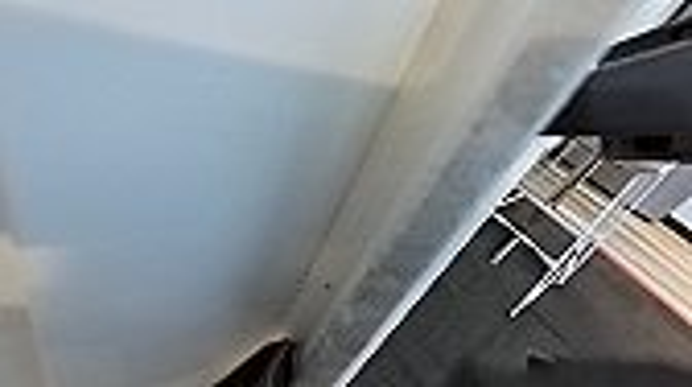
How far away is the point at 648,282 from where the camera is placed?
83.58 inches

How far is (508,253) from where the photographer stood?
1.895 metres

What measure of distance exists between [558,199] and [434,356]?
1.025m

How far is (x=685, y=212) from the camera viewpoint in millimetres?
2715

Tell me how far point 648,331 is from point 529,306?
0.687 metres

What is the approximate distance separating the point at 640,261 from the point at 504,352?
153.0 cm

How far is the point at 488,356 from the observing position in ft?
4.457

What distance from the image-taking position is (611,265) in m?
2.138

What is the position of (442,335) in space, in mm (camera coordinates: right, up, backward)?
(376, -488, -1362)

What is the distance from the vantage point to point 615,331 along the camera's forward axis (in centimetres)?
169.9

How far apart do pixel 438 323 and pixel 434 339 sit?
8.1 cm

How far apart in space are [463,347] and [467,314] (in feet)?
0.545

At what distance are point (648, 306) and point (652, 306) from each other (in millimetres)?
38

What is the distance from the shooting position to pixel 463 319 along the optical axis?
4.773 ft

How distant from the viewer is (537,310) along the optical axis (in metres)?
1.637

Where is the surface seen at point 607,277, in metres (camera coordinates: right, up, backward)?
(1.470, -0.410, -2.023)

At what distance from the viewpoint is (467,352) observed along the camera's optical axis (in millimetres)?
1342

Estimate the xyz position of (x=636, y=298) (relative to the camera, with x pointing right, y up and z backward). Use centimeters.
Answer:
(157.5, -50.6, -195.5)
